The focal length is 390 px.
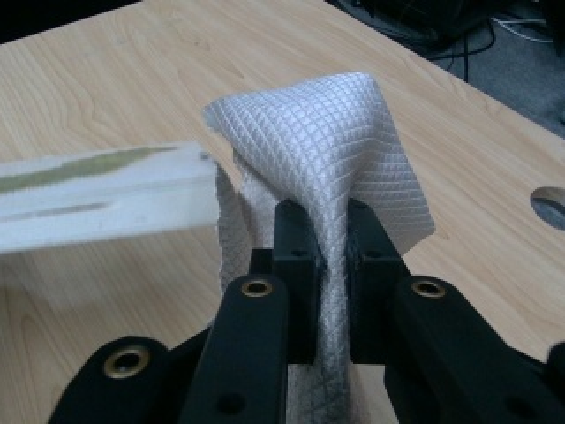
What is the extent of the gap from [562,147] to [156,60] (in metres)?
0.440

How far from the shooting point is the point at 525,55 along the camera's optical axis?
1.501 meters

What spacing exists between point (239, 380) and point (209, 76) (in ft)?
1.382

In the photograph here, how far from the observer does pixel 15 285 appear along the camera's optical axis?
0.904ft

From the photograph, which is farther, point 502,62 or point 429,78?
point 502,62

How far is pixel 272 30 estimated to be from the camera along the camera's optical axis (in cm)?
48.6

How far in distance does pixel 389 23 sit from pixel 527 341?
1.496 meters

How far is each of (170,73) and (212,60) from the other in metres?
0.052

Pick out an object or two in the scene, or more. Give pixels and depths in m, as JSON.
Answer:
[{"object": "white quilted cloth", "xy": [332, 151], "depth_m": 0.095}]

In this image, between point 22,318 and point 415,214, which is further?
point 22,318

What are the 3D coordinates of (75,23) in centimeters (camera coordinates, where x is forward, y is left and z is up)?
(49.1, 26.8, 24.3)

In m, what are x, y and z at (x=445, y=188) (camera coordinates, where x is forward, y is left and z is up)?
(0.337, -0.144, 0.021)

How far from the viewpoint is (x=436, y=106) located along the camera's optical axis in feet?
1.319

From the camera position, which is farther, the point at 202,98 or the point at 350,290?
the point at 202,98

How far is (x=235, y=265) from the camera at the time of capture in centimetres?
13.0

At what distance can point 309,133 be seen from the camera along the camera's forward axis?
3.77 inches

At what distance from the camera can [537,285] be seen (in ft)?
0.926

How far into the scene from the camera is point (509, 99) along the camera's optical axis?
4.408 ft
